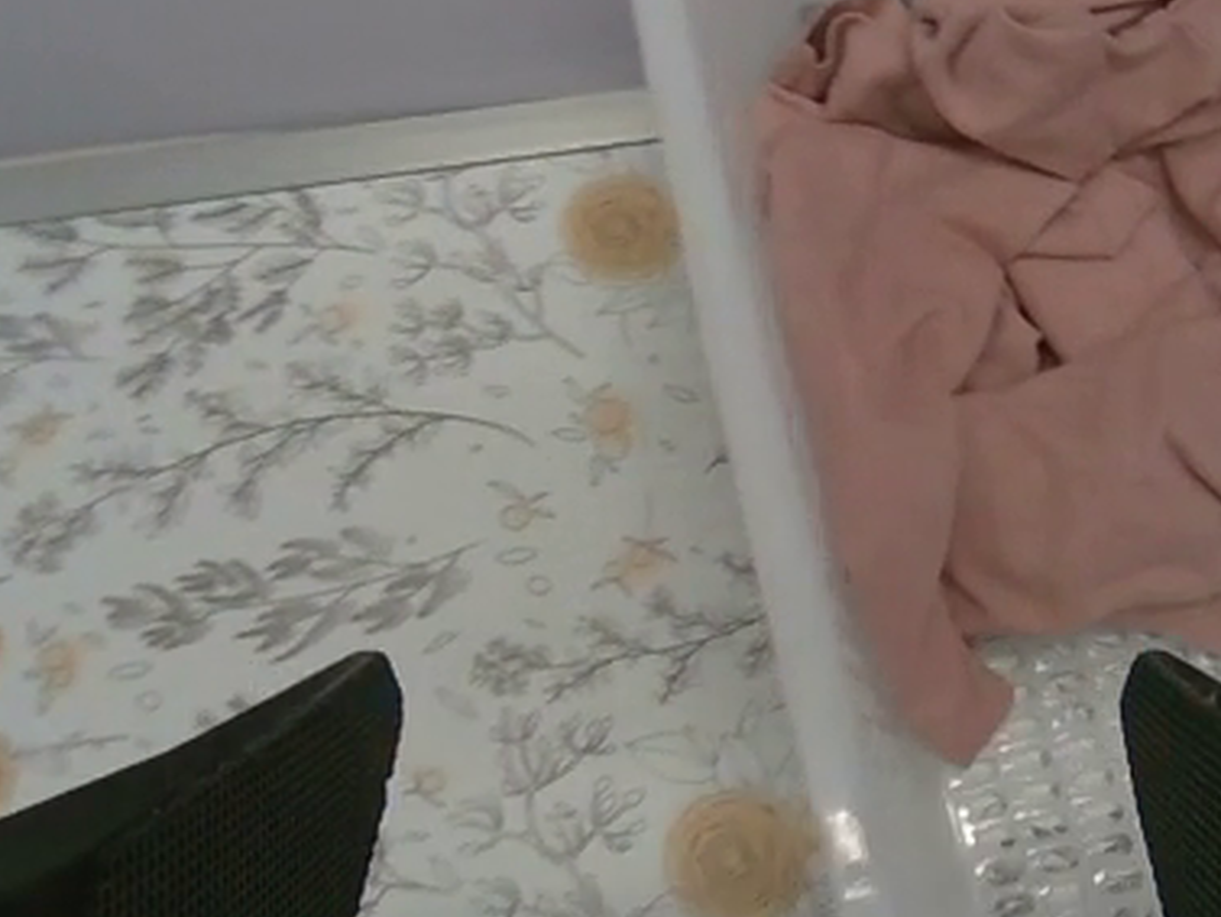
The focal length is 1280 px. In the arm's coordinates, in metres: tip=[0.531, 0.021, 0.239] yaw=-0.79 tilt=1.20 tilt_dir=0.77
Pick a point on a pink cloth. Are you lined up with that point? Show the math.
Pink cloth: pixel (1161, 221)
Spot straight below the gripper: (755, 842)
Gap right in the image ~ 0.119 m
Gap up in the image ~ 0.177 m
Image right, in the arm's axes = (cos(yaw), sin(yaw)) = (cos(-0.79), sin(-0.79)) = (0.704, -0.710)
Image up, in the arm's axes = (-sin(yaw), cos(yaw)) = (0.710, 0.704)
Move = gap right * image right + gap up * image up = 0.119 * (0.704, -0.710) + 0.177 * (0.710, 0.704) = (0.209, 0.040) m
Target = tip + move = (0.531, 0.021) + (0.209, 0.040) = (0.740, 0.061) m
Distance to move = sqrt(0.209**2 + 0.040**2) = 0.213 m
Lined up (within 0.02 m)? 0.213 >= 0.02, so no
